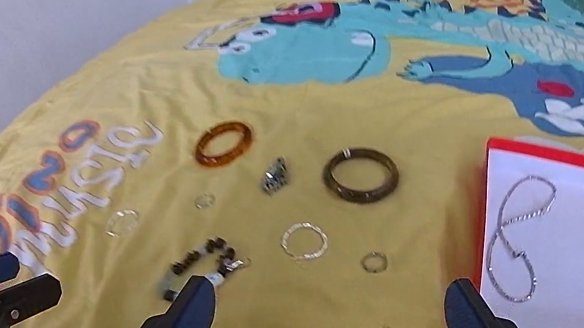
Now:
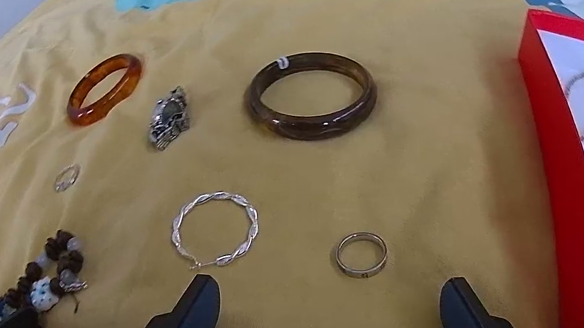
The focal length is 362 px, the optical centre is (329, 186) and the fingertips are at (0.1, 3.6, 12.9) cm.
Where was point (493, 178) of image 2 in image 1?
[447, 235]
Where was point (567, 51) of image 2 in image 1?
[517, 162]
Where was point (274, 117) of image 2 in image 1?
[339, 187]
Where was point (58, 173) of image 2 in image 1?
[197, 196]
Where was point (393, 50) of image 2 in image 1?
[413, 151]
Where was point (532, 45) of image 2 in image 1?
[485, 161]
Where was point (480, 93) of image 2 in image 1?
[453, 186]
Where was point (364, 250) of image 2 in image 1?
[377, 260]
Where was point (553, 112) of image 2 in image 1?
[482, 205]
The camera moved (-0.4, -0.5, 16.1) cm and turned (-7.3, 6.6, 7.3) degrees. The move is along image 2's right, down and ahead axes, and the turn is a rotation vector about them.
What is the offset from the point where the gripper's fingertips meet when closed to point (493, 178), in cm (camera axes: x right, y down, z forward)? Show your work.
Match in image 1: (447, 235)
Lens distortion: noticeable, but triangulation still works here
With the camera's turn undone = (447, 235) rotated by (7.3, -6.6, -7.3) degrees = (404, 176)
Shift in x = 404 − 493 = -89 px
Pixels from centre = 404 − 329 = 75 px
Depth = (focal length × move right − pixels from centre × move ahead) ÷ shift = (362 × (-0.4) − 75 × 16.1) ÷ (-89) = (-144.8 − 1207.5) ÷ (-89) = -1352.3 ÷ (-89) = 15.2 cm
Right of the camera ≈ 7.5 cm
Down from the camera ≈ -0.4 cm
From the fingertips = (right, down, depth) − fingertips = (7.5, -0.4, 15.2) − (0.1, 3.6, 12.9) = (7.4, -4.0, 2.3) cm
Would closing now pinch that exact spot? no
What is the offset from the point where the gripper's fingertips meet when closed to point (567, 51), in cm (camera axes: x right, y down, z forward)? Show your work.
Match in image 1: (517, 162)
Lens distortion: too large to triangulate
Depth by eye ≈ 19.1 cm
Right of the camera ≈ 15.9 cm
Down from the camera ≈ -9.1 cm
From the fingertips = (right, down, depth) − fingertips = (15.9, -9.1, 19.1) − (0.1, 3.6, 12.9) = (15.8, -12.7, 6.2) cm
Would closing now pinch that exact spot? no
